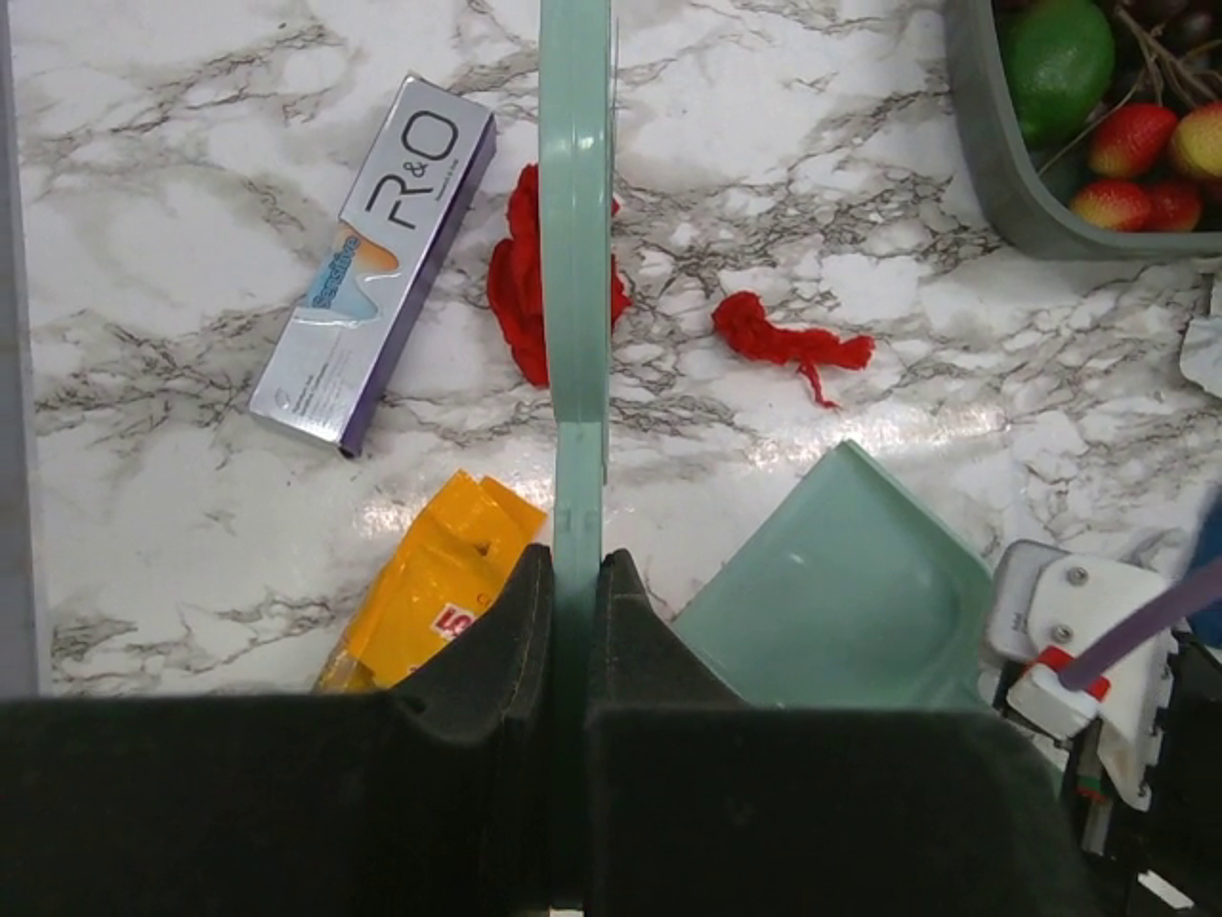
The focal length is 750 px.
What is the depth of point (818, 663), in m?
0.396
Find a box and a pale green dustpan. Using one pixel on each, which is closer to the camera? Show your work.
Box: pixel (329, 371), depth ≈ 35.4 cm
Pale green dustpan: pixel (850, 602), depth ≈ 40.1 cm
Compare the depths: 35.4 < 40.1
Closer: box
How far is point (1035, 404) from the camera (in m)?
0.423
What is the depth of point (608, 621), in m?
0.101
